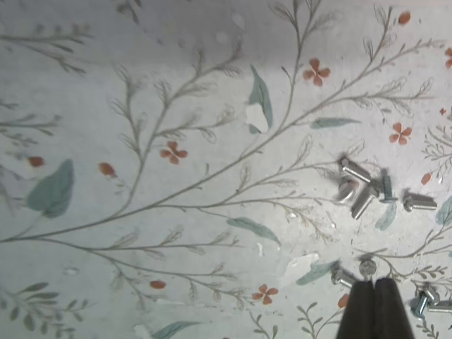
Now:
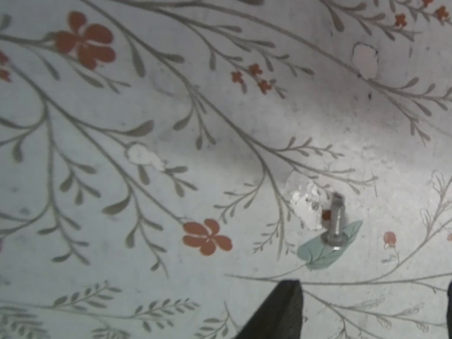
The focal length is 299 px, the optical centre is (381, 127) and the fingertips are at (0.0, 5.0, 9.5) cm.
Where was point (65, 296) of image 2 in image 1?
out of view
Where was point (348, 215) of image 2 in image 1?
[54, 157]
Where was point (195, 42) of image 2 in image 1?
out of view
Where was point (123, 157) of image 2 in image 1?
out of view
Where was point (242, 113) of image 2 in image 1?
out of view
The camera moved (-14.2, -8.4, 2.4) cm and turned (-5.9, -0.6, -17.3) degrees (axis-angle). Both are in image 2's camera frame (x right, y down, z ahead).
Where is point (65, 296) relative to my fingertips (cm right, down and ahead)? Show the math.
In image 1: out of view, so can't triangulate
Depth by eye ≈ 12.5 cm
Right of the camera ≈ -13.3 cm
Down from the camera ≈ 6.7 cm
Offset = (right, down, depth) - fingertips = (-13.3, 6.7, 12.5) - (0.0, 5.0, 9.5) = (-13.3, 1.7, 3.0) cm
Between the fingers? no
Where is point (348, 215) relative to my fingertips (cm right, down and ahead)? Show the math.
In image 1: (54, 157)
Lens distortion: small
Without the rotation = (54, 157) rotated by (5.9, 0.6, 17.3) degrees = (67, 28)
Disparity in x = 67 - 348 = -281 px
Pixels from centre = 67 - 381 = -314 px
Depth = (focal length · move right - pixels from centre · move ahead) / disparity = (299 · (-14.2) - (-314) · 2.4) / (-281) = (-4245.8 - (-753.6)) / (-281) = -3492.2 / (-281) = 12.4 cm
Right of the camera ≈ -1.4 cm
Down from the camera ≈ 3.4 cm
Offset = (right, down, depth) - fingertips = (-1.4, 3.4, 12.4) - (0.0, 5.0, 9.5) = (-1.4, -1.6, 2.9) cm
Between the fingers? no
